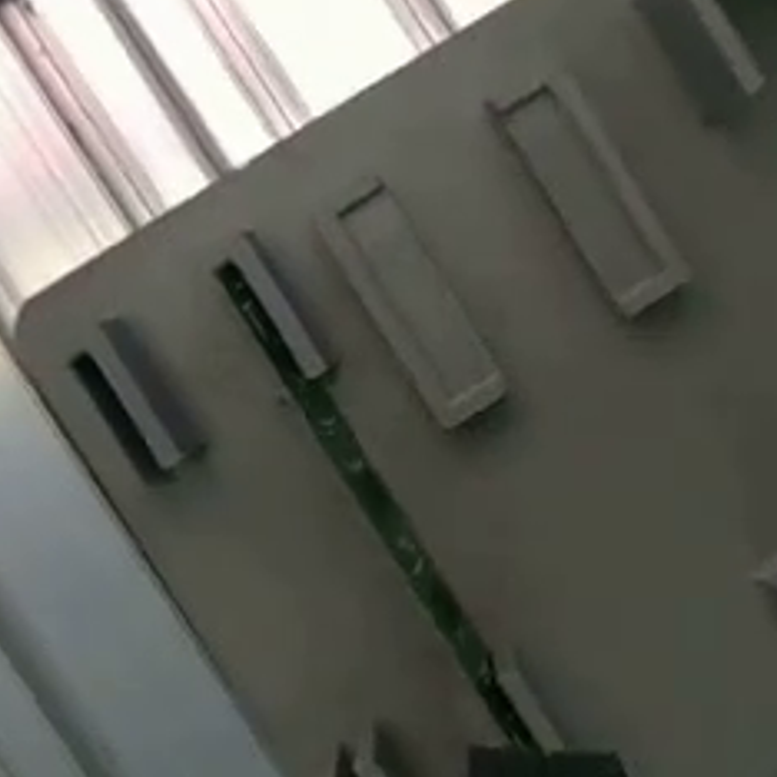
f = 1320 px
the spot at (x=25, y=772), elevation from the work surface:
0 cm
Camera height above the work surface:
31 cm
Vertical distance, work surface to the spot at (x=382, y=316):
2 cm
